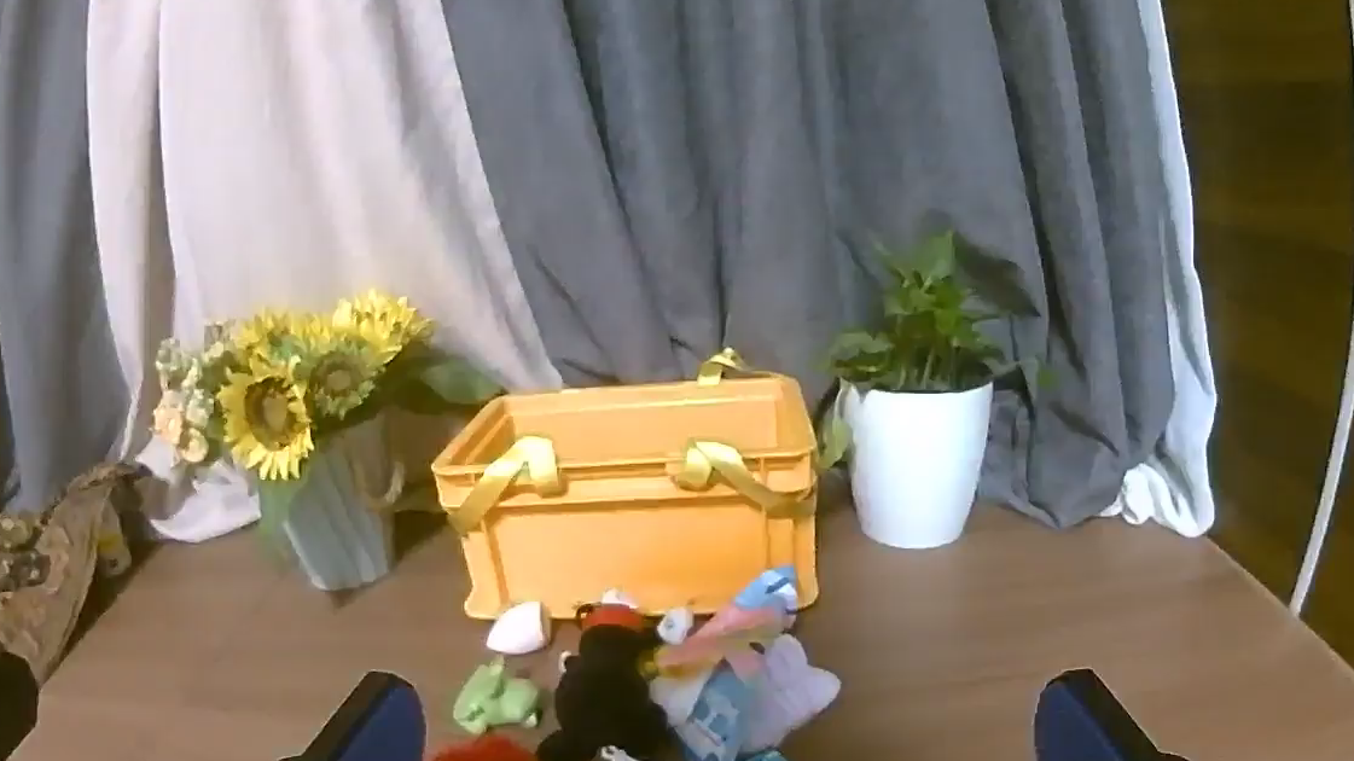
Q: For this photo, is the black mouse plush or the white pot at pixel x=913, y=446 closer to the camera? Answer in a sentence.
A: That would be the black mouse plush.
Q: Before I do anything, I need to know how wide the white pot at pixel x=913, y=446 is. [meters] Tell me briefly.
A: 0.116 metres wide.
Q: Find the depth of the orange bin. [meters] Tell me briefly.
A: Roughly 0.531 metres from the viewpoint.
